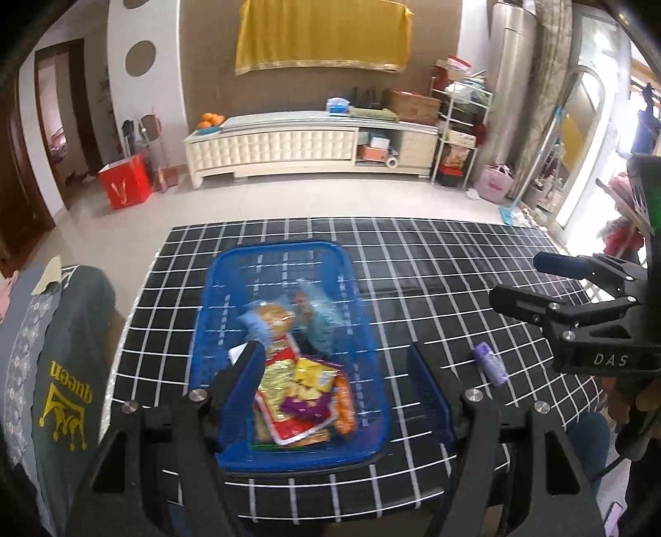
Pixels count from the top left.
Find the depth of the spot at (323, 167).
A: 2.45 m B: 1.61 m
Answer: B
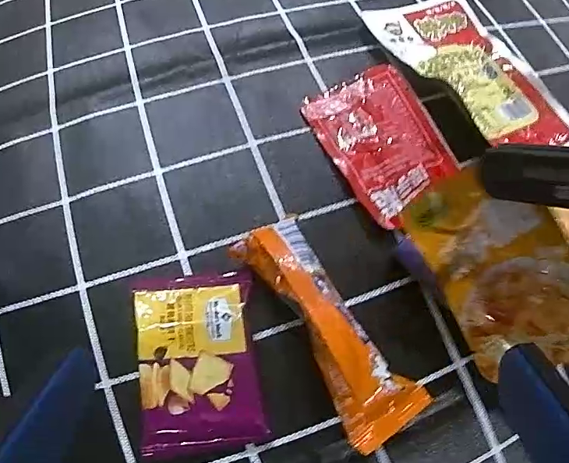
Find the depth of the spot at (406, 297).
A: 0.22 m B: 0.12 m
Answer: A
